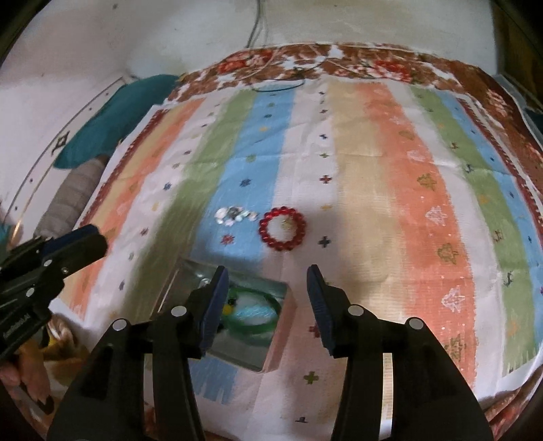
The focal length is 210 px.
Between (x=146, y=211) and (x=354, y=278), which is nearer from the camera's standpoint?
(x=354, y=278)

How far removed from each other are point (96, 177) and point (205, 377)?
0.71m

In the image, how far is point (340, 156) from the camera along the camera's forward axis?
1.148 feet

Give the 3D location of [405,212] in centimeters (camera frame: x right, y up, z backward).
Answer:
(20.2, 1.4, -26.9)

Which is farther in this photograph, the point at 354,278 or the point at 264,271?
the point at 264,271

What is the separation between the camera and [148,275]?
11.60 inches

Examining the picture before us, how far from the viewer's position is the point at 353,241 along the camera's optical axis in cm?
26.2

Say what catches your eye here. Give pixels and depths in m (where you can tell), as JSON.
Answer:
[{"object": "small open box", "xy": [180, 271], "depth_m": 0.230}, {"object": "green bangle", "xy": [268, 325]}, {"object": "red bead bracelet", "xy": [282, 229]}]

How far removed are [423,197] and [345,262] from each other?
0.18 m

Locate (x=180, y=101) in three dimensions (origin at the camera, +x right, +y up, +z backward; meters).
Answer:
(-0.380, 0.505, -0.717)

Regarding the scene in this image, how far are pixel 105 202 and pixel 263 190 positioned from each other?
476 millimetres

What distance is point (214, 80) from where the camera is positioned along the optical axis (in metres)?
0.72

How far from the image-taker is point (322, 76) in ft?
1.85

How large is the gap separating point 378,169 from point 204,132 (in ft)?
1.43

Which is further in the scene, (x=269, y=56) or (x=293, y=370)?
(x=269, y=56)

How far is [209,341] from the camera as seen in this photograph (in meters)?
0.07

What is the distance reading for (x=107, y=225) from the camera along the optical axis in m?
0.40

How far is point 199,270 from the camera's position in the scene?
0.24m
